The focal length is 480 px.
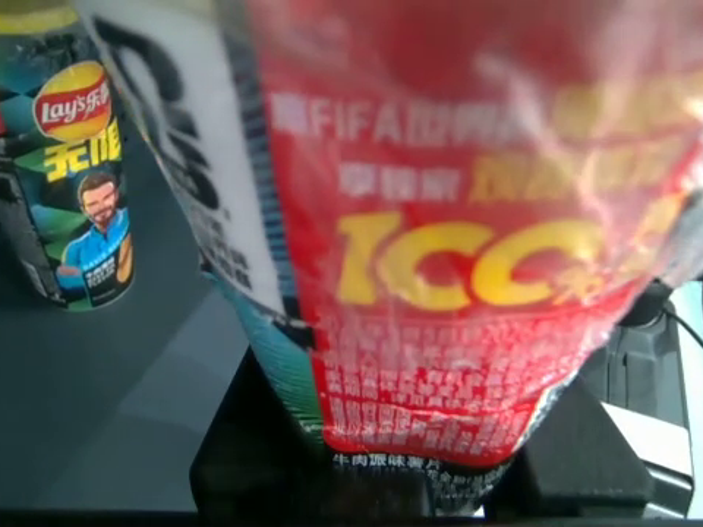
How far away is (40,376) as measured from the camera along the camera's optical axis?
30.4 cm

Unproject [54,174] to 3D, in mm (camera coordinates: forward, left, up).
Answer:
(268, 166, 50)

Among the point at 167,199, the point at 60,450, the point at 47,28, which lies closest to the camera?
the point at 47,28

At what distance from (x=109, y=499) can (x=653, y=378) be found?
1.833 feet

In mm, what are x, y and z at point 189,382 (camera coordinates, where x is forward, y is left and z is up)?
(326, 110, -82)

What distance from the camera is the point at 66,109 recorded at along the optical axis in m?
0.249

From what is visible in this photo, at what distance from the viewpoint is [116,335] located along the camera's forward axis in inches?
13.28

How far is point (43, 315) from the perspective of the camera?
33.3 centimetres

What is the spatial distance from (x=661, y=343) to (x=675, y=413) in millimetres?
108

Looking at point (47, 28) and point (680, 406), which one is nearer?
point (47, 28)

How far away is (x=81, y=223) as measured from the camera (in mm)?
296

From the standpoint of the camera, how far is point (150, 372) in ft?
1.064

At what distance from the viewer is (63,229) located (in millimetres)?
293

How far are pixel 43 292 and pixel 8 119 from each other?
139 millimetres

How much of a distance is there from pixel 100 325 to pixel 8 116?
15.6cm

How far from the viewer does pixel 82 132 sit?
0.263 m

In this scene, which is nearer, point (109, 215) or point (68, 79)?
point (68, 79)

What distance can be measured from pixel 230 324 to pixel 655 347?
1.695 feet

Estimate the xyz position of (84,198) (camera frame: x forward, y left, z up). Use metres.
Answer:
(0.287, 0.160, 0.039)

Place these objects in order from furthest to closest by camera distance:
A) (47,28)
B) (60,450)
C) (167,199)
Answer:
1. (167,199)
2. (60,450)
3. (47,28)

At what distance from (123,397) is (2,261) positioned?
149mm

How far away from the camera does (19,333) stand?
320mm

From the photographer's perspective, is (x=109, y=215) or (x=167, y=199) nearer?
(x=109, y=215)
